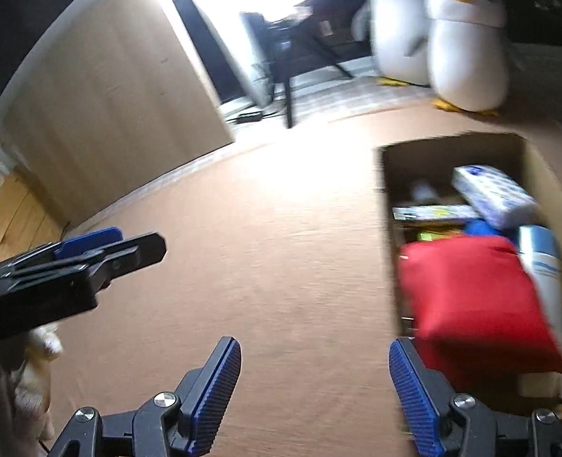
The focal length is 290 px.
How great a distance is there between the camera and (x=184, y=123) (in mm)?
503

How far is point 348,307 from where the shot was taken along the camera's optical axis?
0.825 ft

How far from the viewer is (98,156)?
53.6 centimetres

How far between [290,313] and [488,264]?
18.1cm

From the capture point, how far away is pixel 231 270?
33.4 cm

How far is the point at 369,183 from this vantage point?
333mm

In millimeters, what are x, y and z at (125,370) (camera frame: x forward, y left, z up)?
(310, 207, -172)

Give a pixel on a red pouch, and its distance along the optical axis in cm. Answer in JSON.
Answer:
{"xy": [474, 297], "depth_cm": 14.0}

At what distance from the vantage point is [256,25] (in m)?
0.462

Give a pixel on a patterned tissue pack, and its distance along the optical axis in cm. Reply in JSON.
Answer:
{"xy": [493, 195], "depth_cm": 20.2}

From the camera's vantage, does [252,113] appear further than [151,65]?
Yes

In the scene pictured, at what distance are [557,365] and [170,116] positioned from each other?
0.608 m

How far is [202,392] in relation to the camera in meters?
0.075

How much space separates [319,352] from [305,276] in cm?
7.9

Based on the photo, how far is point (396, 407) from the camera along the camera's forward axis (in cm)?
18.2

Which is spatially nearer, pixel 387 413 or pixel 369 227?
pixel 387 413

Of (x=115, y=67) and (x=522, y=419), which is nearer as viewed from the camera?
(x=522, y=419)

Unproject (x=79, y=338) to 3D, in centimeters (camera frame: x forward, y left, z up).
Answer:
(39.1, 35.1, -17.0)

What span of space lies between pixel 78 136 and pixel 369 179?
0.587m
